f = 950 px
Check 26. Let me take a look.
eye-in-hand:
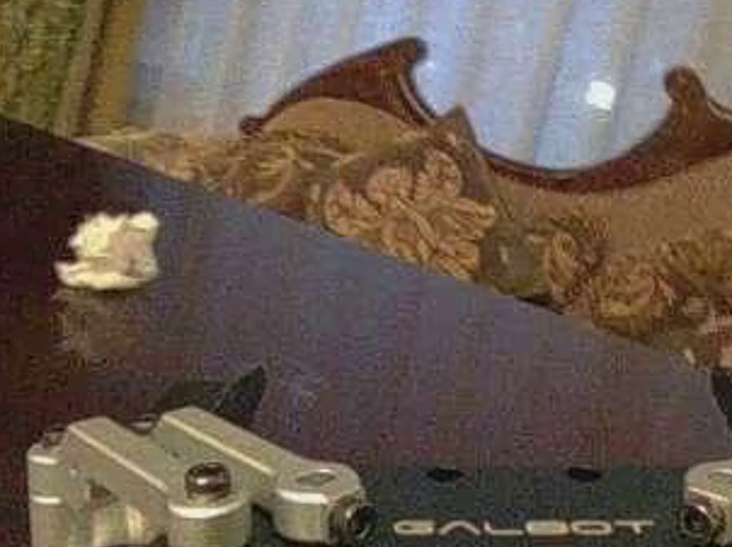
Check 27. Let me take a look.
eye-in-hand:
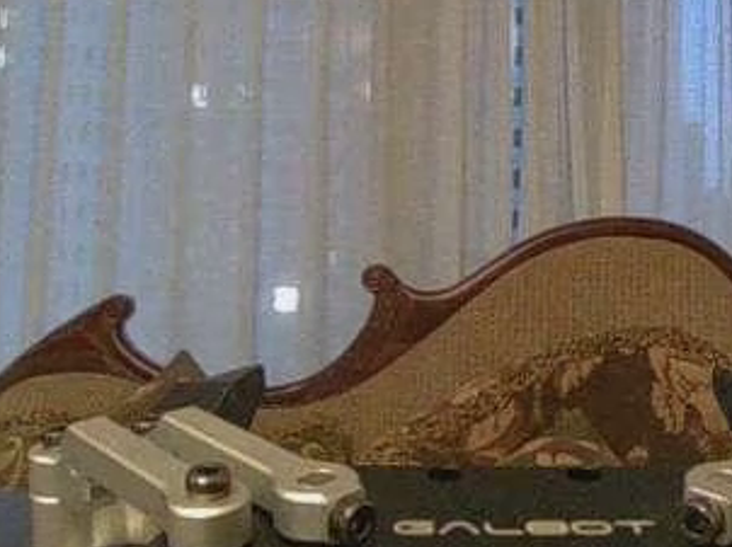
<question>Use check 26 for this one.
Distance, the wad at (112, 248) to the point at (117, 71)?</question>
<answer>Approximately 2.6 meters</answer>
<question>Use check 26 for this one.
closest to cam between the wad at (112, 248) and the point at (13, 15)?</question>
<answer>The wad at (112, 248)</answer>
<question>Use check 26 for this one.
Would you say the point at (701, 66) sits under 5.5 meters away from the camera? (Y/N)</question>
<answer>Y</answer>
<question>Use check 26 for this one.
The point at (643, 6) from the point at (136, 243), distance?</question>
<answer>Approximately 2.1 meters</answer>
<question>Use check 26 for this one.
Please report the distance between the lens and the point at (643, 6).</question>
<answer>Approximately 2.3 meters</answer>
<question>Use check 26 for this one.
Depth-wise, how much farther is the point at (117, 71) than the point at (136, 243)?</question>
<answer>Approximately 2.4 meters</answer>
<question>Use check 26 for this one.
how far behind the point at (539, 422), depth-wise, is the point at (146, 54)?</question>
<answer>Approximately 2.5 meters</answer>
